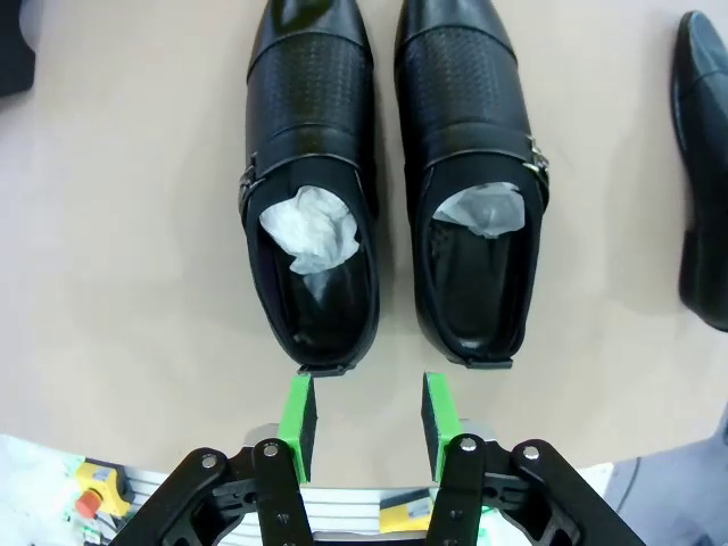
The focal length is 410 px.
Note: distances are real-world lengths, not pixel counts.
Going straight from the spot at pixel x=415, y=34 to the spot at pixel x=34, y=299 covers 41.3 cm.
The direct distance between the spot at pixel x=80, y=406 and the spot at pixel x=490, y=460 works out to 42.4 cm.
Between the spot at pixel x=34, y=299 and the spot at pixel x=504, y=47, the lens is nearest to the spot at pixel x=504, y=47.
Seen from the camera, the spot at pixel x=660, y=372 lies at a depth of 31.8 cm.
The extra depth of the spot at pixel x=415, y=34 over the spot at pixel x=490, y=460 is 12.0 cm.
From the viewpoint of this photo, the spot at pixel x=80, y=406 is 35.0 cm away.
The distance from the camera to the spot at pixel x=644, y=208 is 28.2 cm.
